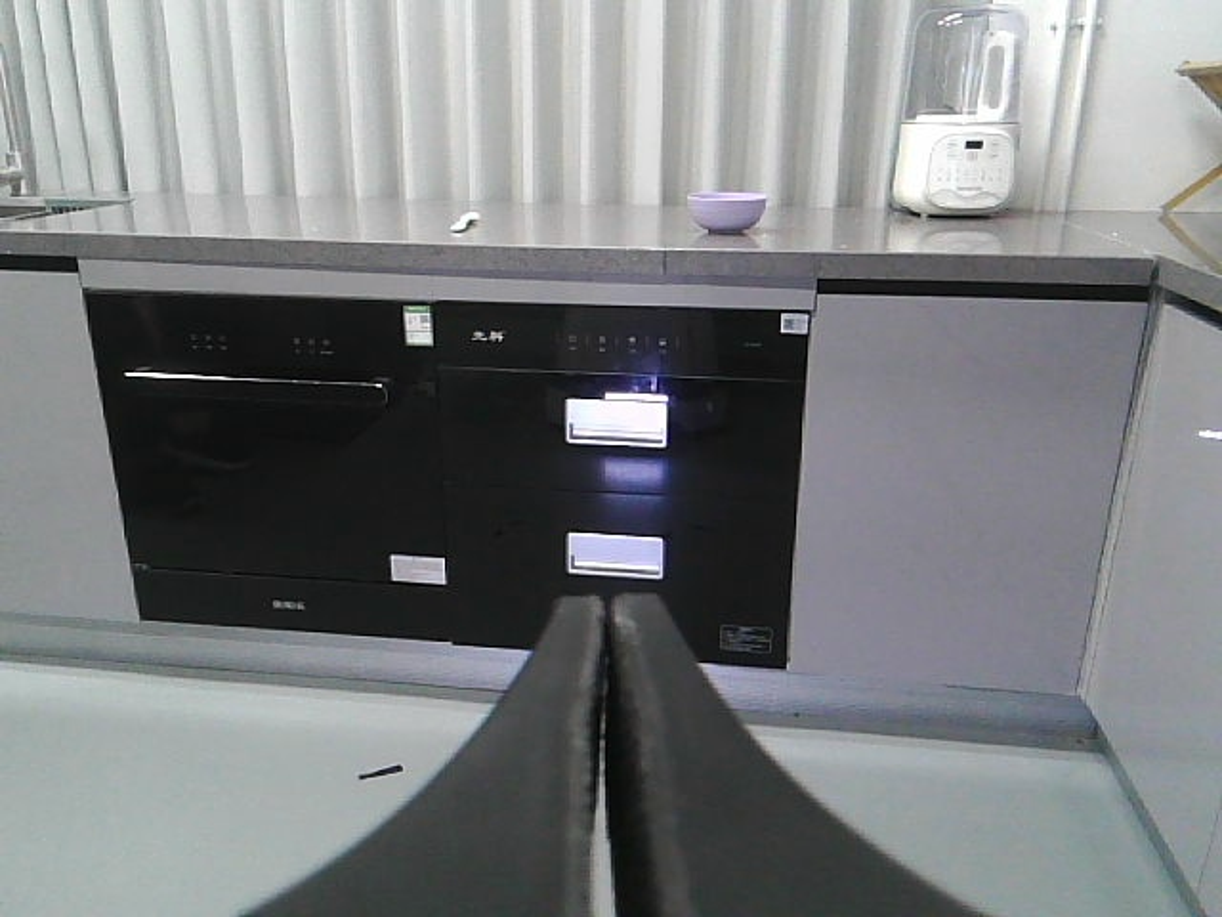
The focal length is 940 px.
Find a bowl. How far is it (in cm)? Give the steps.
Position in the image: (722, 211)
Opposite edges: (690, 212), (762, 212)
Size in pixels = 762 - 690 = 72 px
Actual size ≈ 12.0 cm
Distance = focal length * actual size / size in pixels = 940 * 12.0 / 72 = 156.7 cm
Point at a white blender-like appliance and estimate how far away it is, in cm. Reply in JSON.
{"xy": [957, 153], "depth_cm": 174.4}
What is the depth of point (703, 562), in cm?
157.0
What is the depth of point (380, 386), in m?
1.54
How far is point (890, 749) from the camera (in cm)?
161.0
